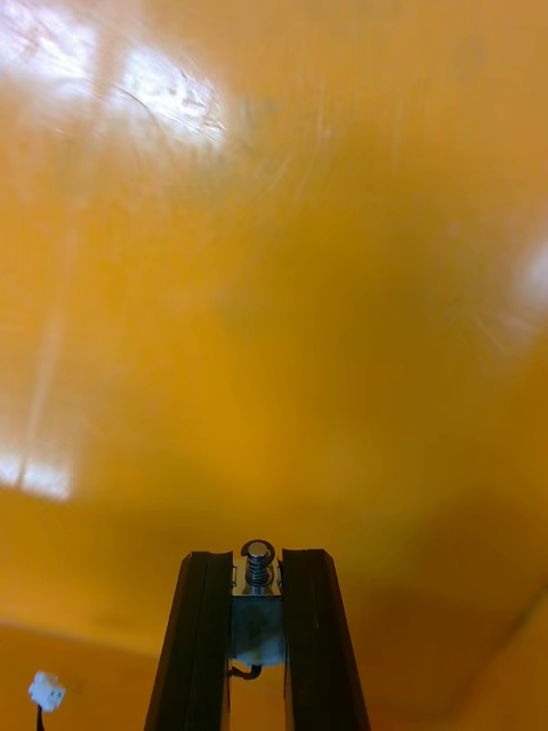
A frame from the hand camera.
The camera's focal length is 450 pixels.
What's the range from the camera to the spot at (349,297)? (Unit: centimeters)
about 10.0 cm

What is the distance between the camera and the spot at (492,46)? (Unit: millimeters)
about 83 mm

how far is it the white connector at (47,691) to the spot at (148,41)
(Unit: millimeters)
about 166 mm

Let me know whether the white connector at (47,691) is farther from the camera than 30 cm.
no

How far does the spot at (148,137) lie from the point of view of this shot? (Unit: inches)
about 3.4 in

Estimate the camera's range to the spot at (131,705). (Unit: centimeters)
about 13.1 cm

